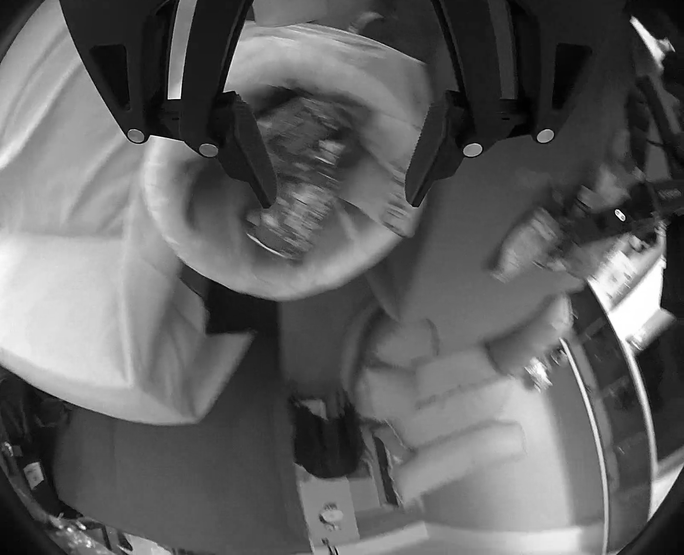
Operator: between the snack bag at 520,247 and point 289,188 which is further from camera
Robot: the snack bag at 520,247
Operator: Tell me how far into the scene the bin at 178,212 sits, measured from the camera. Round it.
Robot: about 18 centimeters
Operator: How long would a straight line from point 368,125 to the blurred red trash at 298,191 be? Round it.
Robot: about 8 centimeters
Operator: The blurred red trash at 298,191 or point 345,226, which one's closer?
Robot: the blurred red trash at 298,191
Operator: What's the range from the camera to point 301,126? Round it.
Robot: about 15 centimeters
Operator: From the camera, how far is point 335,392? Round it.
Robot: about 267 centimeters
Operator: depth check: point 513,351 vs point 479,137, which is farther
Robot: point 513,351
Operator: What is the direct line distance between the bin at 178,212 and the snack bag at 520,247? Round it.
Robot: about 40 centimeters
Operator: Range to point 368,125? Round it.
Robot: about 16 centimeters
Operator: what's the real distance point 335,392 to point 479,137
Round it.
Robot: about 297 centimeters
